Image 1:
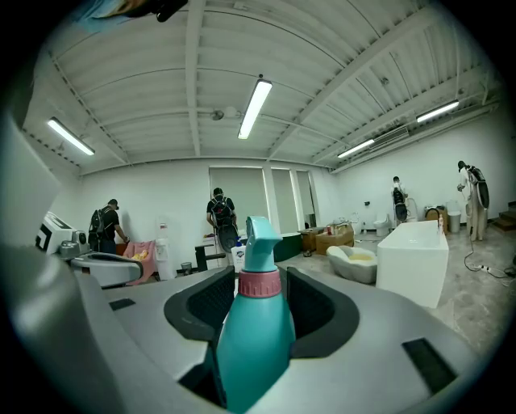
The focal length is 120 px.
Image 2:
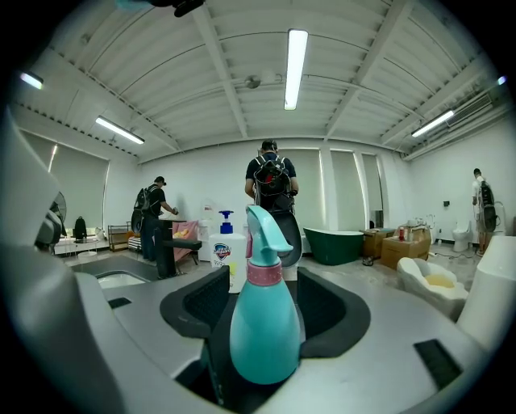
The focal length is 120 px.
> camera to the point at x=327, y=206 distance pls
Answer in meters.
2.57
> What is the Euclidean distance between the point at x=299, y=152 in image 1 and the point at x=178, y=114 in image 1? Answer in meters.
3.35
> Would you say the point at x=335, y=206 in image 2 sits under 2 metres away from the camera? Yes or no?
no
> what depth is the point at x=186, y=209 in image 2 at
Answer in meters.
2.75
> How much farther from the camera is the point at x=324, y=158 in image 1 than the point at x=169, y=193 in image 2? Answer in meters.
0.82
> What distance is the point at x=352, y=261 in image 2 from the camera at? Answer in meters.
1.93
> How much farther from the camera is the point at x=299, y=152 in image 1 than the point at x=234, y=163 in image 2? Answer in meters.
0.82
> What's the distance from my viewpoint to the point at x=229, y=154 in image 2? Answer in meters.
2.79
